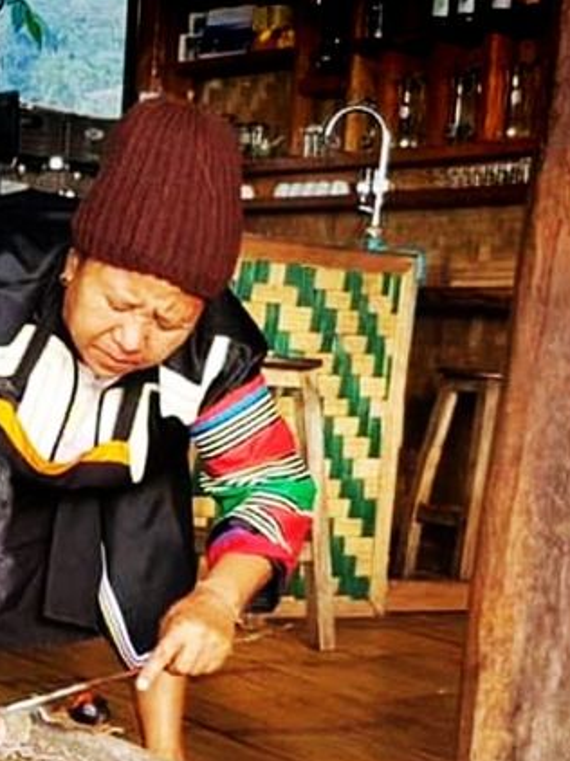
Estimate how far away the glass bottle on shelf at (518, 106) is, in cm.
677.3
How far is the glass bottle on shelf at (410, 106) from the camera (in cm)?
738.7
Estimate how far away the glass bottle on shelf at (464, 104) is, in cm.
707.4
